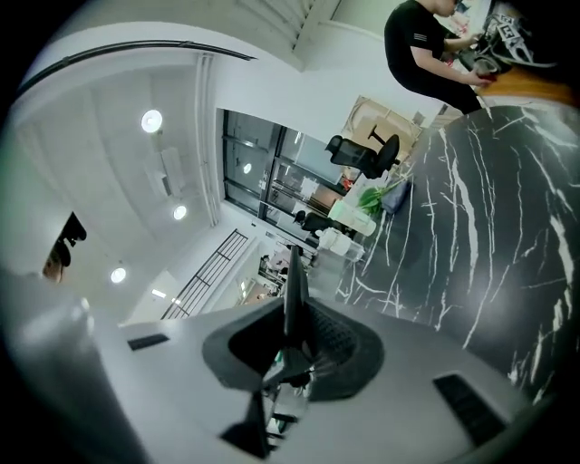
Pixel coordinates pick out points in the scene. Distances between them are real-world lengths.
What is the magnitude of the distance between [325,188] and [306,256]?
2439mm

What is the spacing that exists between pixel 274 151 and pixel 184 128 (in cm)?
276.5

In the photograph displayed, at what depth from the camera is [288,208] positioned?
4.43 m

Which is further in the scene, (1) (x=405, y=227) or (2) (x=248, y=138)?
(2) (x=248, y=138)

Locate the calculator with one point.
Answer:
(294,289)

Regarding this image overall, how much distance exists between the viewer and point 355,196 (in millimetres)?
2654

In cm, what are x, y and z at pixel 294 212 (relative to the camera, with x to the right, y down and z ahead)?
(2.5, -58.7, 438.6)

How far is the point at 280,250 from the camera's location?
16.872ft

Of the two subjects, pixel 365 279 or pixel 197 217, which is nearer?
pixel 365 279

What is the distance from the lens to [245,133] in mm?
3267

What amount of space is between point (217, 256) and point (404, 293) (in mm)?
5581

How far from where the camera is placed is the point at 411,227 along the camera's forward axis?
30.5cm

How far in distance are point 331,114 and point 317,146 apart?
0.85 m

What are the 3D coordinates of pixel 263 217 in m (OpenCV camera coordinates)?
(-1.132, -0.479, 5.067)

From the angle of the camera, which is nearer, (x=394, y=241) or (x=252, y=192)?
(x=394, y=241)

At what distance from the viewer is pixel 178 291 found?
3628mm

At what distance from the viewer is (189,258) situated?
435.9cm

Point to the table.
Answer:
(481, 208)

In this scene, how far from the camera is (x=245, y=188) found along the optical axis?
4.62 m
